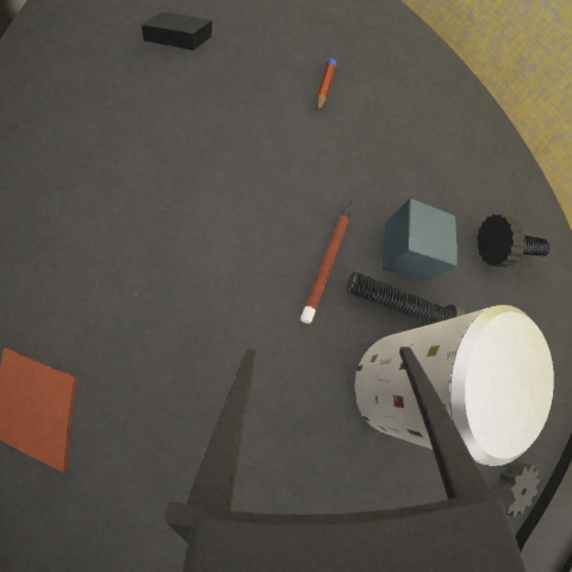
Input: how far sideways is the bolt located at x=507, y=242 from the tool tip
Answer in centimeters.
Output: 16.5 cm to the right.
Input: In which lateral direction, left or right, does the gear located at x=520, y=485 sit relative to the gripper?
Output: Right.
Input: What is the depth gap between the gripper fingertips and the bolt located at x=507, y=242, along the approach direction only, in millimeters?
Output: 118 mm.
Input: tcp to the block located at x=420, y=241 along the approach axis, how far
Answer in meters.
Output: 0.089 m.
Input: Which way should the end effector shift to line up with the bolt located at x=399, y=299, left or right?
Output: Right.
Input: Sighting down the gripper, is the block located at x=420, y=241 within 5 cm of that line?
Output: No.
